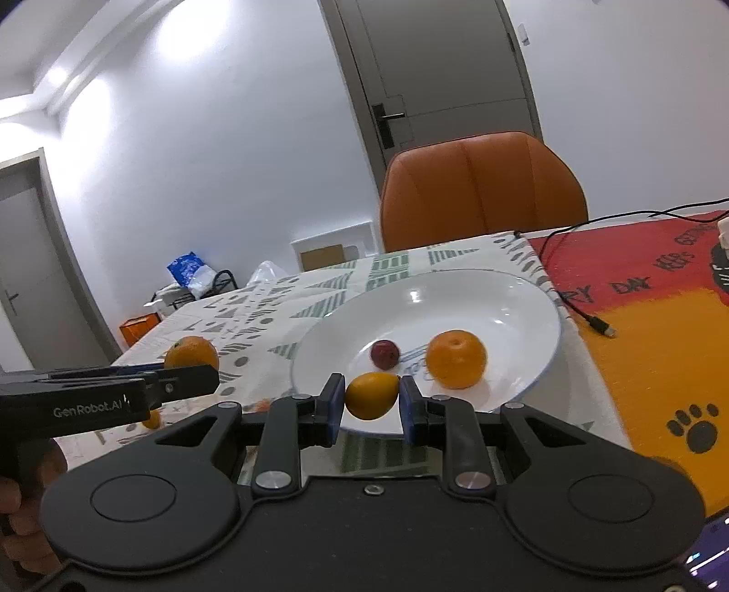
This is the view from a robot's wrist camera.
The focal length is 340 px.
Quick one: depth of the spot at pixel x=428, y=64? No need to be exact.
133 cm.
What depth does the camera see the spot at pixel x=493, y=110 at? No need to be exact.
139 cm.
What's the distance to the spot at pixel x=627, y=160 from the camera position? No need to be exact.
76 cm.
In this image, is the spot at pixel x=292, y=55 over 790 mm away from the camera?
Yes.
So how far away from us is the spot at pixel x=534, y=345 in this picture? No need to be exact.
21 cm.
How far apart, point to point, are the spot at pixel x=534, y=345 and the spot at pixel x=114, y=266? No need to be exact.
286 cm.
